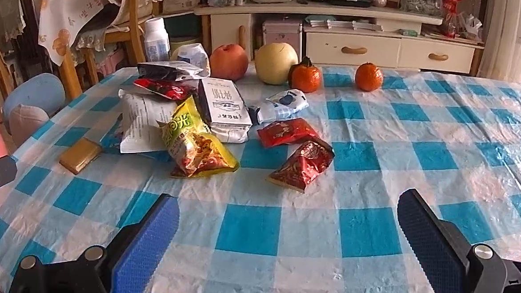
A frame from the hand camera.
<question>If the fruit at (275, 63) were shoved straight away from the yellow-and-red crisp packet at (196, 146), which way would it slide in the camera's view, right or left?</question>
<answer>right</answer>
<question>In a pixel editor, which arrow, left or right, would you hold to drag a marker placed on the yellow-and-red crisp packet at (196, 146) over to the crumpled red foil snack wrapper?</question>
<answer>right</answer>
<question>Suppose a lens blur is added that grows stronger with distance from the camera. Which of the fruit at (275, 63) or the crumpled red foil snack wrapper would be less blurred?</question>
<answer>the crumpled red foil snack wrapper</answer>
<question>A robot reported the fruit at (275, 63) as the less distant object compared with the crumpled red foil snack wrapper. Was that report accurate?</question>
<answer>no</answer>
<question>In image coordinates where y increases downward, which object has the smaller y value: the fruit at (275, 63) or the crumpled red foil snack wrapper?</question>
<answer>the fruit</answer>
